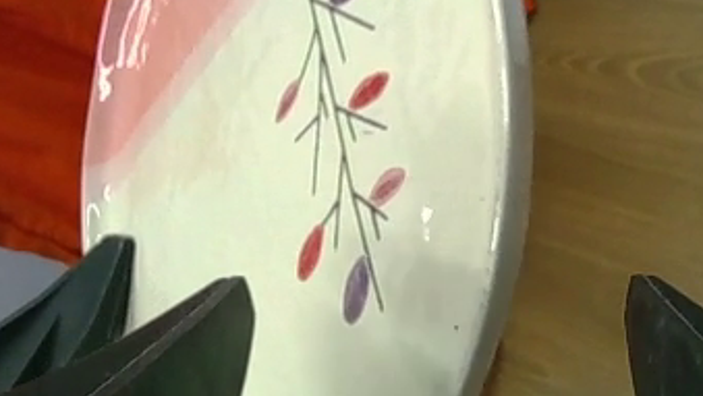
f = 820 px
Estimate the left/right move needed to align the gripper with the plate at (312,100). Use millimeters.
left 30 mm
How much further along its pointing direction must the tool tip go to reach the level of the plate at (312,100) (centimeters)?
5.7 cm
